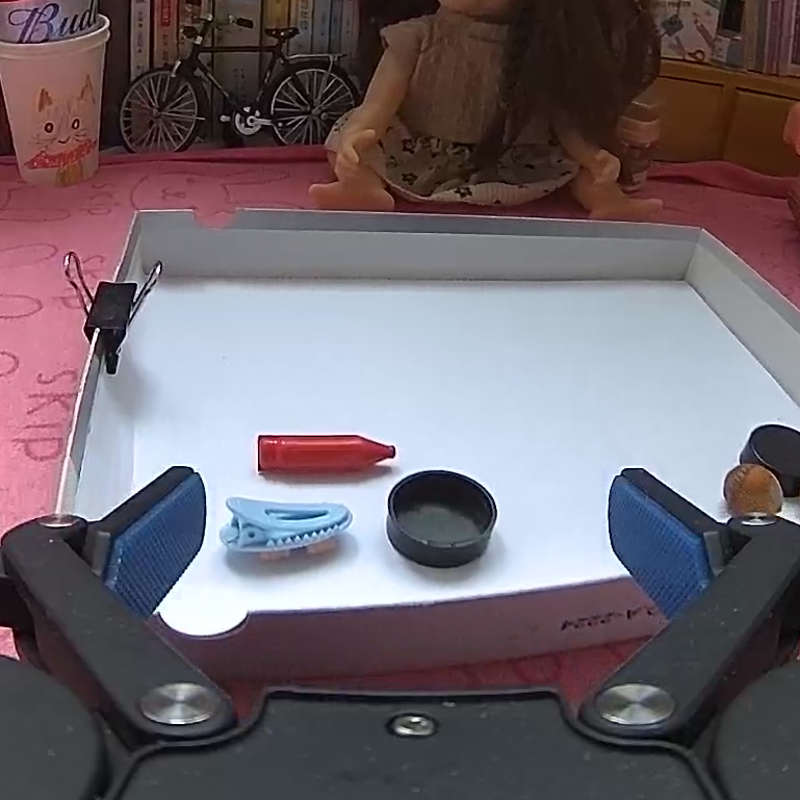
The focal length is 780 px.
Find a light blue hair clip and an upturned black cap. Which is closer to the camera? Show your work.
Light blue hair clip: at (285, 526), depth: about 21.7 cm
Upturned black cap: at (441, 518), depth: about 24.0 cm
Depths: 21.7 < 24.0
Answer: light blue hair clip
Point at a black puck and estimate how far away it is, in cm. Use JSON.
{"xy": [782, 456], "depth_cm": 27.7}
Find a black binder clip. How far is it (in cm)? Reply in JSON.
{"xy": [111, 303], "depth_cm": 27.3}
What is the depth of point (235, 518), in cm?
21.9
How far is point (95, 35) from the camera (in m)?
0.42
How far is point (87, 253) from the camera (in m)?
0.39
